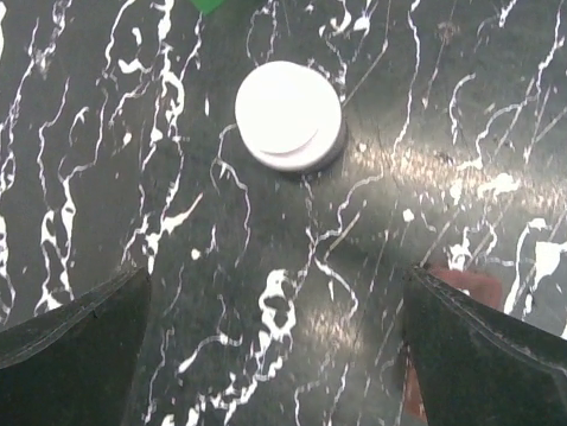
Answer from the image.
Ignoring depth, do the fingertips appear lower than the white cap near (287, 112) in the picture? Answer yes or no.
Yes

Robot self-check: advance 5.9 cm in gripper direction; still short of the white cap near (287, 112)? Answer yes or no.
Yes

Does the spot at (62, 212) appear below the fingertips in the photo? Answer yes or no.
No

